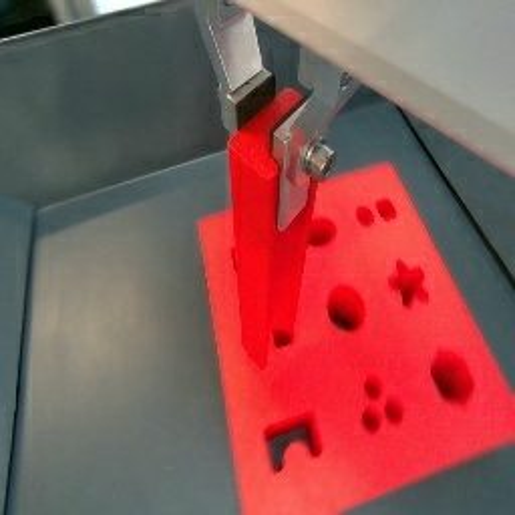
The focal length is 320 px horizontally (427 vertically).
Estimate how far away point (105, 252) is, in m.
0.386
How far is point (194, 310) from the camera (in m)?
0.350
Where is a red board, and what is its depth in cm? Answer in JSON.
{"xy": [385, 381], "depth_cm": 26.4}
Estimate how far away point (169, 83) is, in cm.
38.7
